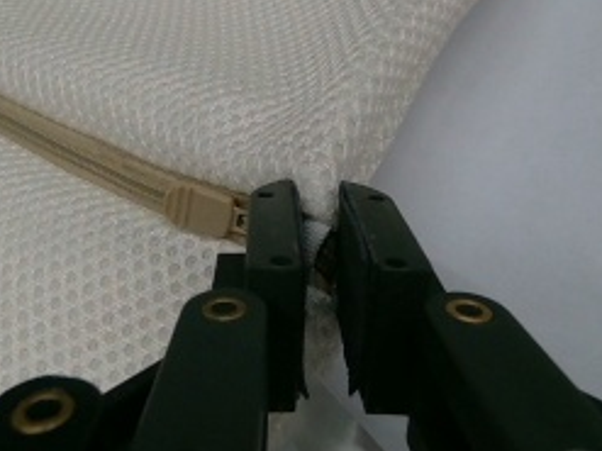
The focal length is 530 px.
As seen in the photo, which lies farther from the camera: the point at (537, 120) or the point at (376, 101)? The point at (537, 120).
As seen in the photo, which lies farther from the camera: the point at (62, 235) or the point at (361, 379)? The point at (62, 235).
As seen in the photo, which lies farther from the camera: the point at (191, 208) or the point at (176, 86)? The point at (176, 86).
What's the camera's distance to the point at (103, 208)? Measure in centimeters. 12.5cm.
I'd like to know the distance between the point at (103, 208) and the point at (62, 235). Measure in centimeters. 1.1cm.
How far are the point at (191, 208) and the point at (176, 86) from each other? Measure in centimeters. 4.0cm.
